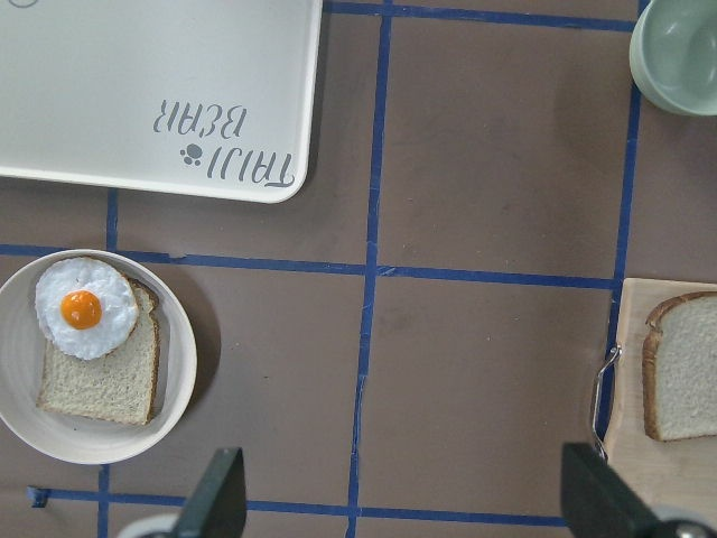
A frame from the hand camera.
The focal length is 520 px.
jaw tips to the bread at [680, 342] forward along the gripper's pointing direction	314 mm
